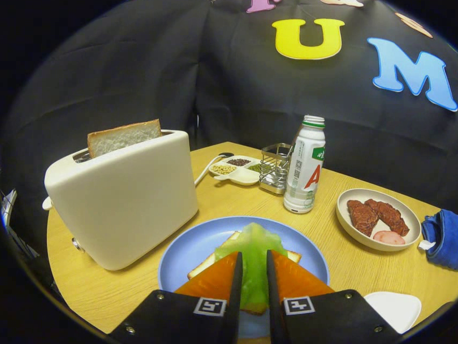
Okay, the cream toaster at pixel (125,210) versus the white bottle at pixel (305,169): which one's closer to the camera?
cream toaster
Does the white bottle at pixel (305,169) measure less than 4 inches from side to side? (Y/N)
Y
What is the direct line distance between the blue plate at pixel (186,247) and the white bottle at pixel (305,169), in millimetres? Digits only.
236
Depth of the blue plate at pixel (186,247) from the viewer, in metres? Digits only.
0.217
